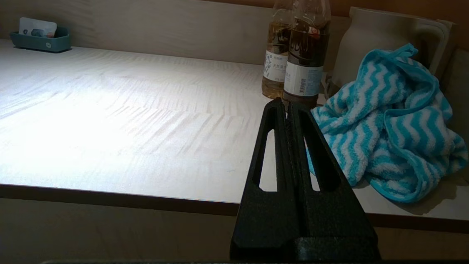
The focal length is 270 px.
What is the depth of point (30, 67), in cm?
57.9
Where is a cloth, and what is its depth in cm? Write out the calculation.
Location: (391, 123)
Opposite edges: (359, 67), (427, 195)
Span in pixels = sqrt((427 - 359)**2 + (195 - 67)**2) = 145 px
Physical span ~ 19.2 cm
Distance from the camera = focal length * physical span / span in pixels = 270 * 19.2 / 145 = 35.8 cm
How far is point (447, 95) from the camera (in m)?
0.411
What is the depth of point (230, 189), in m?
0.304
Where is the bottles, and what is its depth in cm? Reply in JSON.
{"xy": [305, 48], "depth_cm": 43.8}
